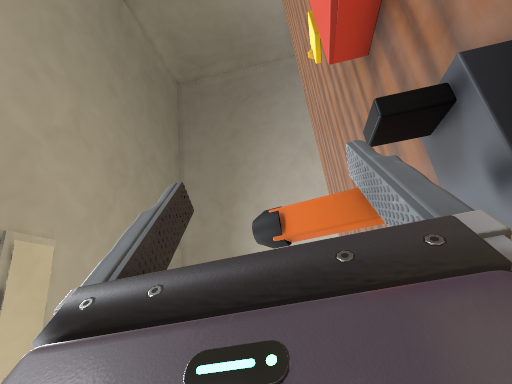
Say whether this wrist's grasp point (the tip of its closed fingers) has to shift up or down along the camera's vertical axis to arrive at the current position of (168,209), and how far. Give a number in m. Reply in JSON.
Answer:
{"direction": "down", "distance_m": 0.019}

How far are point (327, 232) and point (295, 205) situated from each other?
2.7 cm

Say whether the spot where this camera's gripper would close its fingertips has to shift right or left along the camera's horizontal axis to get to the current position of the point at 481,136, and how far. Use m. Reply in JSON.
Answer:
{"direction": "right", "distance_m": 0.116}

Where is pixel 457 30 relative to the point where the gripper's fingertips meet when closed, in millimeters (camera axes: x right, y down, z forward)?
(137, -106, 8)

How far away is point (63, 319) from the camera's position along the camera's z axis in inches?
2.85

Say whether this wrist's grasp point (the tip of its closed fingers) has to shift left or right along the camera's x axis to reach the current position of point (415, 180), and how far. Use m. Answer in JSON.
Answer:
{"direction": "right", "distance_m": 0.058}

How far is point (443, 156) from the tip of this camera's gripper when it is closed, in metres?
0.123

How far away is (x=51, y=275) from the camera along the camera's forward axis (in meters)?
2.452

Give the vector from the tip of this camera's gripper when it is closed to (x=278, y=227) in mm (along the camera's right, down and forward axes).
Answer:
(9, 32, -6)

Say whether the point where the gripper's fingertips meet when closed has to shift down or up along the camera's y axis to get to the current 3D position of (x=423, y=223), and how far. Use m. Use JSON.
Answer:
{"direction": "down", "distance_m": 0.017}

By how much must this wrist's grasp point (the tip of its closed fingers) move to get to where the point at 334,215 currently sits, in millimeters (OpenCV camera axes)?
(43, 23, -16)

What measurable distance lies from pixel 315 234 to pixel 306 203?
21 mm

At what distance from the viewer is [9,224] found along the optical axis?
7.142 feet

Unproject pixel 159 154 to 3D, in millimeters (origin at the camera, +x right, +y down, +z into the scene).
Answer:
(-1777, -690, 5018)

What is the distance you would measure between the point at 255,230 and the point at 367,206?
7.4cm

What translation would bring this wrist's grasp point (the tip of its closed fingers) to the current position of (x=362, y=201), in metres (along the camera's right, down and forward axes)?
(0.058, 0.015, -0.020)

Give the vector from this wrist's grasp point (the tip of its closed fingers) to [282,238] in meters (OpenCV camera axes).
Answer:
(0.011, 0.040, -0.006)

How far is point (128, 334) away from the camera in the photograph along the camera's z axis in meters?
0.061

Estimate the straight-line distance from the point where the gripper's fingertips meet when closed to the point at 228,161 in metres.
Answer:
5.509

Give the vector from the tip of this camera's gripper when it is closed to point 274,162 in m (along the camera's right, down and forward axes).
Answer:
(0.362, -0.578, 5.240)
